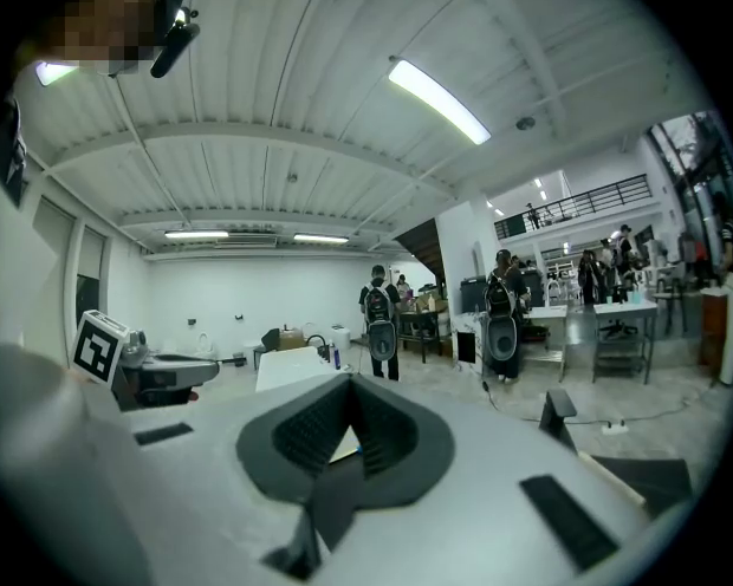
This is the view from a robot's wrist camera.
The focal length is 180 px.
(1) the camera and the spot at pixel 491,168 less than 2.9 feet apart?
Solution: no
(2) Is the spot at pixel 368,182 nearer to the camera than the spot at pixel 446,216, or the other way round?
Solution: Should be the spot at pixel 368,182.
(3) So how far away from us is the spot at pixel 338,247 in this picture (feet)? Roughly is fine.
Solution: 16 feet, roughly.
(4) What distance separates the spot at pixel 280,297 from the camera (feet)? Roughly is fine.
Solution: That's 13 feet.
